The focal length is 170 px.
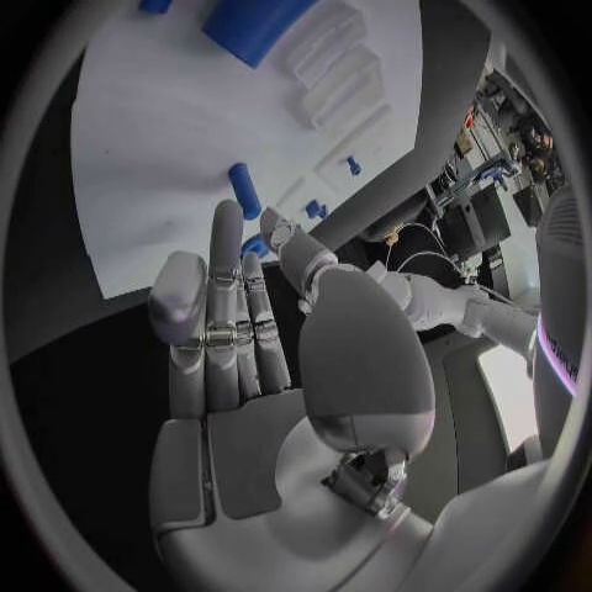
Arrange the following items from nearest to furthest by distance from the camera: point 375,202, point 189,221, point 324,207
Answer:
1. point 189,221
2. point 324,207
3. point 375,202

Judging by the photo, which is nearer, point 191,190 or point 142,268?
point 191,190

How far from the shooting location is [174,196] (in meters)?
0.114

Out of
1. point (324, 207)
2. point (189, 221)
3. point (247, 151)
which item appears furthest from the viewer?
point (324, 207)

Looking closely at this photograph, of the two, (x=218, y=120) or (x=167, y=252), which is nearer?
(x=218, y=120)

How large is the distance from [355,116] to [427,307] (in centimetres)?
32.5

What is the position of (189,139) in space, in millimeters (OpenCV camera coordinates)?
(-71, -87, 83)

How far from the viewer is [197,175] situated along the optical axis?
0.370 ft

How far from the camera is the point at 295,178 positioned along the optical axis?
7.10 inches

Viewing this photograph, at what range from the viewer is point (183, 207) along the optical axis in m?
0.131

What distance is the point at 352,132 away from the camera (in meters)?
0.142

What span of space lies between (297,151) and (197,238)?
14.3 centimetres

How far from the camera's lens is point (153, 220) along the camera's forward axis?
0.116 meters

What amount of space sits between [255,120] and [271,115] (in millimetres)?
13

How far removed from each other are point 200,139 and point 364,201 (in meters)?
0.389

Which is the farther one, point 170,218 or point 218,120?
point 170,218

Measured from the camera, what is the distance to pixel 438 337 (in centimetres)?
213.2

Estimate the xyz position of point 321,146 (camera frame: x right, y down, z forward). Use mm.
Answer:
(33, -128, 149)

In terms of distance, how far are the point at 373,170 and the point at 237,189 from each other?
0.797ft

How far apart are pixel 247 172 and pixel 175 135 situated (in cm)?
6.1

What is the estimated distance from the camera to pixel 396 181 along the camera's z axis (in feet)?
1.091

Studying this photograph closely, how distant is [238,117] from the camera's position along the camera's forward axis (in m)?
0.089

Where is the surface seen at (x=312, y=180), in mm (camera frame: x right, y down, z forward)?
(29, -121, 198)
